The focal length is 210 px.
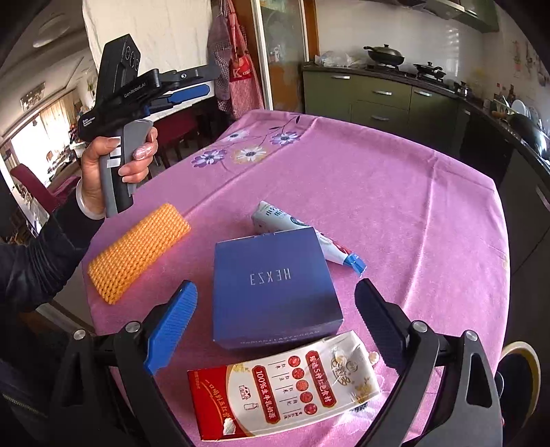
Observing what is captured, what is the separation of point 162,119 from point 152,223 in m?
1.477

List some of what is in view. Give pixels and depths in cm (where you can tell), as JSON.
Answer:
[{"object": "white tube", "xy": [278, 219], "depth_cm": 21.1}, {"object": "pink flowered tablecloth", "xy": [395, 193], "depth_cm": 26.2}, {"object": "red-and-white carton", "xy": [285, 389], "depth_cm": 9.7}, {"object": "yellow-rimmed bin", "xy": [522, 371]}, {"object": "orange foam net", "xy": [137, 251]}, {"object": "blue box", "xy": [271, 285]}]

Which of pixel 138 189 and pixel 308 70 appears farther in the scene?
pixel 308 70

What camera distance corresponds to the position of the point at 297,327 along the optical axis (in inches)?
4.48

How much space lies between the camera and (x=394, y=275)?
178 mm

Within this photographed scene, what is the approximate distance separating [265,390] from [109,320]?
192 mm

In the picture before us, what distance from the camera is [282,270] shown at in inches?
5.56

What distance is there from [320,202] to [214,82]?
1.311 meters

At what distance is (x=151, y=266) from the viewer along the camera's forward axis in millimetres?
218

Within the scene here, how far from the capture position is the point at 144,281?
0.668 ft

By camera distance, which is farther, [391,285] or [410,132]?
[410,132]

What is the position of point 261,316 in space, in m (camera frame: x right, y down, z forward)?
(-0.006, 0.054, 0.120)

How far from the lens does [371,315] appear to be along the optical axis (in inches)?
3.47

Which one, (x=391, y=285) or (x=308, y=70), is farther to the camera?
(x=308, y=70)

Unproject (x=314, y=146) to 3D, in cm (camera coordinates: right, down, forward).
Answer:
(8.0, -15.1, 37.4)

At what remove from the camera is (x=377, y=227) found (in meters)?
0.223

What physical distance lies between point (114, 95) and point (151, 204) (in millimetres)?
198

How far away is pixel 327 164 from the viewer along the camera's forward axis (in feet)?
1.067
